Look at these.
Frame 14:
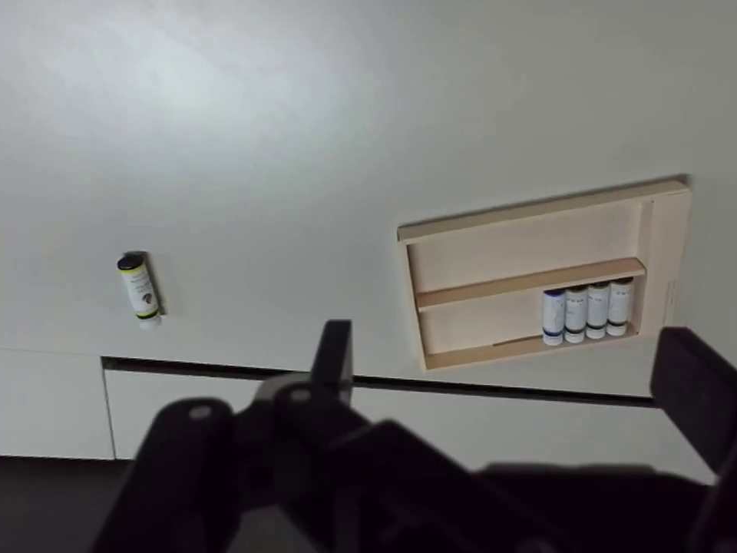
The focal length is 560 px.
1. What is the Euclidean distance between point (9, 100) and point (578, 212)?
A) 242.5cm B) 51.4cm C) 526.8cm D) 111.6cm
B
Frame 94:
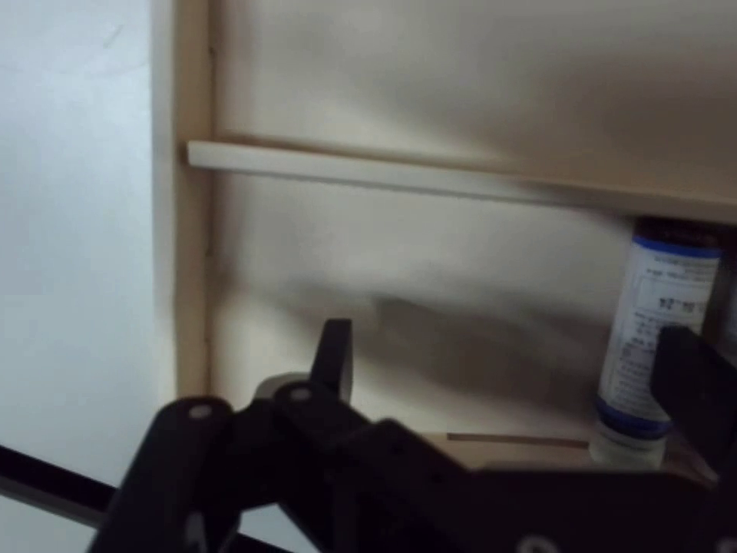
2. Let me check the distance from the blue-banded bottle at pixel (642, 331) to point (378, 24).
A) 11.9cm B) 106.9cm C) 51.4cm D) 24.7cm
A
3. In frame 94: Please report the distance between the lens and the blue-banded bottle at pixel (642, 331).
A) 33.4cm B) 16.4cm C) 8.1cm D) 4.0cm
B
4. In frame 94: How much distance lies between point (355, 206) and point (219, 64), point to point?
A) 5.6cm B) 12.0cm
A
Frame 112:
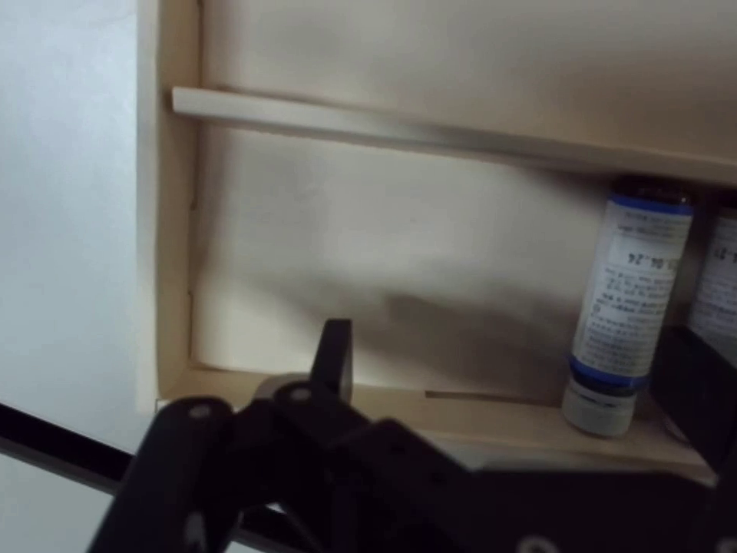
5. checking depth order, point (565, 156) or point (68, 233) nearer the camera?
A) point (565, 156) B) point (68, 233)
A
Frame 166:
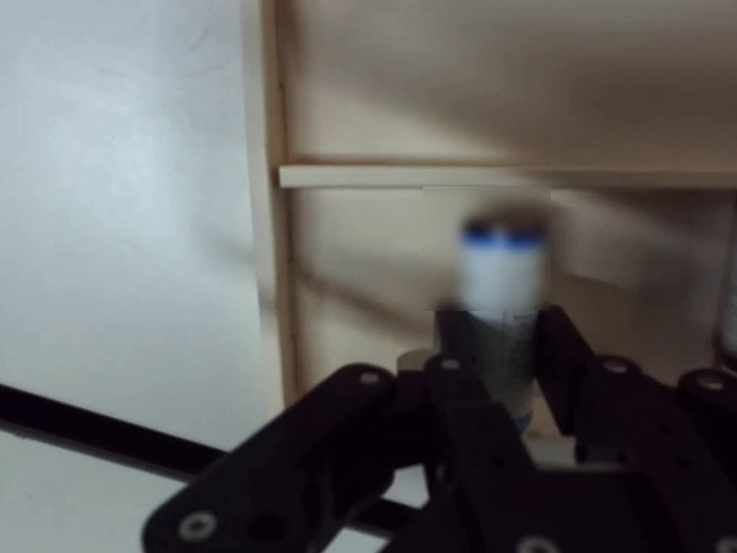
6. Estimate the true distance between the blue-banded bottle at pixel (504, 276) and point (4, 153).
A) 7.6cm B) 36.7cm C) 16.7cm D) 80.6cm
C
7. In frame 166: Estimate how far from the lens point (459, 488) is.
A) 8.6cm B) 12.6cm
A
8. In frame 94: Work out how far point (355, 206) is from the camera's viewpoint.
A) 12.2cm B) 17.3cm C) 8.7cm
B
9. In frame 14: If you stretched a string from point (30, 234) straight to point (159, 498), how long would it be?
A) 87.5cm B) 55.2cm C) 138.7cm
B
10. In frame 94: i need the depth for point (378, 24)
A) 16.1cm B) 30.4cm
A
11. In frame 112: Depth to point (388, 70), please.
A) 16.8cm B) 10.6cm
A
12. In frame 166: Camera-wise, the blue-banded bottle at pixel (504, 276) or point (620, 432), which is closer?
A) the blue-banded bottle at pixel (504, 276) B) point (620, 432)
B
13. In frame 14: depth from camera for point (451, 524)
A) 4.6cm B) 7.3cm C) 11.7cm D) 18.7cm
B
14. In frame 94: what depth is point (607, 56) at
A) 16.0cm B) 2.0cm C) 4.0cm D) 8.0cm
A
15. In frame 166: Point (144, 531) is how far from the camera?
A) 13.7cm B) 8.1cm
B
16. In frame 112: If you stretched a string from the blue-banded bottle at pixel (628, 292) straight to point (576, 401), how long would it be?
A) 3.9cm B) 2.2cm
A
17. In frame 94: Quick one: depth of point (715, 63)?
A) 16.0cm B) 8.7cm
A
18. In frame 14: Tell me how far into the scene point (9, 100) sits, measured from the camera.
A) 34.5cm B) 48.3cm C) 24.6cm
B
